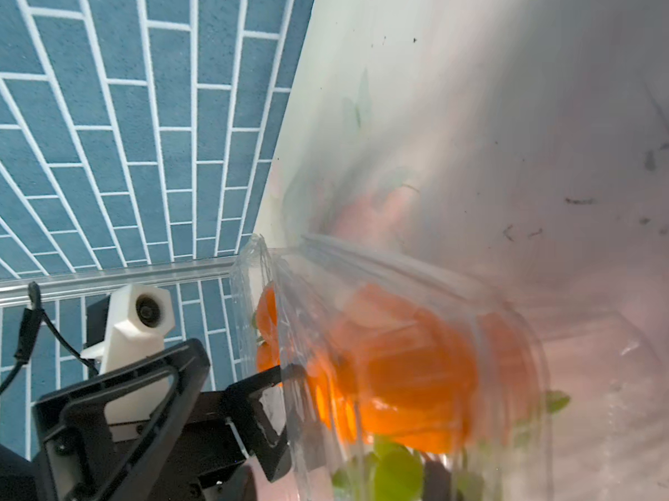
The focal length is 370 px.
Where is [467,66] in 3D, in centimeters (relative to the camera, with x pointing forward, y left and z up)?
(17.3, -6.0, 7.7)

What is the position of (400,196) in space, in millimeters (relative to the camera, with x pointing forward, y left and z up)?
(229, -40, 30)

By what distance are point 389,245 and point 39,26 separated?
1.062 feet

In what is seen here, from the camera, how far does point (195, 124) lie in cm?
44.2

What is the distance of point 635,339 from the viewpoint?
117mm

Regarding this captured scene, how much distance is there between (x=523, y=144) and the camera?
0.15 m

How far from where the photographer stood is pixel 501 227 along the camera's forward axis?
0.16m

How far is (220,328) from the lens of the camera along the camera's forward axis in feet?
2.43

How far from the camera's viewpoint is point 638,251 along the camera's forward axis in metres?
0.12

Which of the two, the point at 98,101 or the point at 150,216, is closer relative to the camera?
the point at 98,101

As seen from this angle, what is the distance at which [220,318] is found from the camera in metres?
0.75

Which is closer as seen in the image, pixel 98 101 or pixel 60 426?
pixel 60 426

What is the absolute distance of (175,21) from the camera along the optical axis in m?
0.33

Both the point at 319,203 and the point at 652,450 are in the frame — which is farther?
the point at 319,203

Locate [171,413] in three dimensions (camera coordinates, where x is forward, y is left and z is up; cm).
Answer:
(15.3, 6.8, -6.4)

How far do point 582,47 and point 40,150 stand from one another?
0.50 meters

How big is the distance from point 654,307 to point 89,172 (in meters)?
0.54

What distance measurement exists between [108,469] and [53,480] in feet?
0.06

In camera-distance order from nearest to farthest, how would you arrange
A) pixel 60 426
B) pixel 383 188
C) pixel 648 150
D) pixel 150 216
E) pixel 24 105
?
pixel 648 150 → pixel 60 426 → pixel 383 188 → pixel 24 105 → pixel 150 216

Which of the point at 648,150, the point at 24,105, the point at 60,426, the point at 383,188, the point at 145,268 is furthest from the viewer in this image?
the point at 145,268

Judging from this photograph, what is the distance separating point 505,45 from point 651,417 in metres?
0.13

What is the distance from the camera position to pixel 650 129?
0.361 feet

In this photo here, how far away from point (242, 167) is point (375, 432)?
488mm
